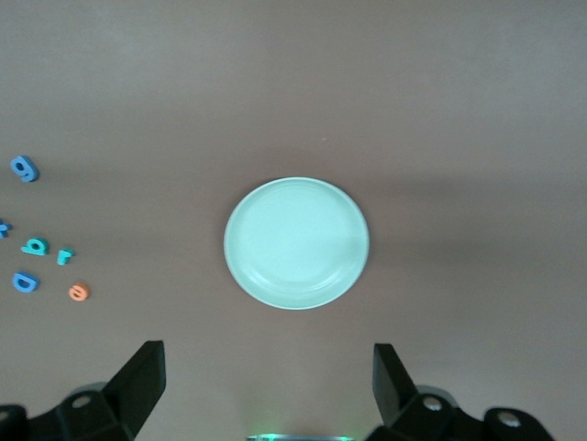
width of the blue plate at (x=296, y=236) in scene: 200mm.
